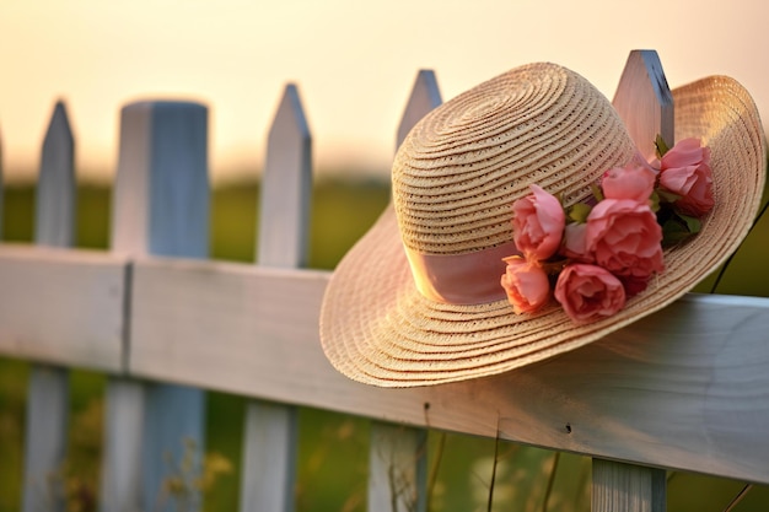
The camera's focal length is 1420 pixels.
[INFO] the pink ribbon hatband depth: 120.1 cm.
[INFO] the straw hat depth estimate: 116.2 cm.
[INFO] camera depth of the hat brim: 115.1 cm.
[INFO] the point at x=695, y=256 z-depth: 111.7 cm.
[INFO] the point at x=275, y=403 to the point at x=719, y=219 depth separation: 41.7 cm.
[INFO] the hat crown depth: 114.8 cm.
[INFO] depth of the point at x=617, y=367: 119.4 cm.
